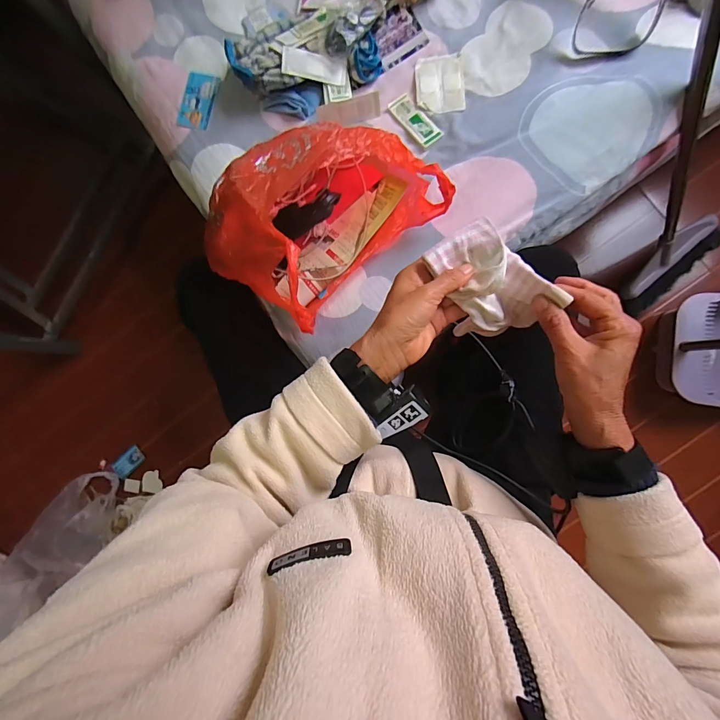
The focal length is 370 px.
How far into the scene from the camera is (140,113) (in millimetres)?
598

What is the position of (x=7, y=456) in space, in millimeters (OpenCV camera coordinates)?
(-919, 251, 958)

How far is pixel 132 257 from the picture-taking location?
0.933 m

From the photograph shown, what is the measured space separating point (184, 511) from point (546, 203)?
1.709 ft

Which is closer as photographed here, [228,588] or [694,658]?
[228,588]

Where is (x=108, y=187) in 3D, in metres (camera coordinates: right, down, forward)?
(-0.597, -0.409, 0.874)

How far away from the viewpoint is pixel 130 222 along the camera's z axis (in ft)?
2.998

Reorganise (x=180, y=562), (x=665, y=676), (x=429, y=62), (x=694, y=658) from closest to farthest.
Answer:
1. (x=665, y=676)
2. (x=180, y=562)
3. (x=694, y=658)
4. (x=429, y=62)

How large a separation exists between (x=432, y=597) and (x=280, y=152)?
1.436ft

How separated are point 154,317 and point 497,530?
1.051 metres

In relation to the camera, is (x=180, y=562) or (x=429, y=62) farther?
(x=429, y=62)

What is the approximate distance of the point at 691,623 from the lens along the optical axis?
10.63 inches

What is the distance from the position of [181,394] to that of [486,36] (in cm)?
106.7

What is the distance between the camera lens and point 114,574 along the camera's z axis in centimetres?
19.3

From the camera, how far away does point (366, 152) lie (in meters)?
0.404

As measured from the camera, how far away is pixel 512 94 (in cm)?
49.5

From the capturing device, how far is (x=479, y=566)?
17.7cm

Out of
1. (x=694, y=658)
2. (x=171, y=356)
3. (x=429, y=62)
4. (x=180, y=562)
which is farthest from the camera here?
(x=171, y=356)

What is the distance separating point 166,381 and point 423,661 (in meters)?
1.076

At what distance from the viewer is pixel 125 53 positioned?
56.6cm

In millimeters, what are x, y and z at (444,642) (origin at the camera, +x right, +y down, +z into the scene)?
(35, 118, 153)

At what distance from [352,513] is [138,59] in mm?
728
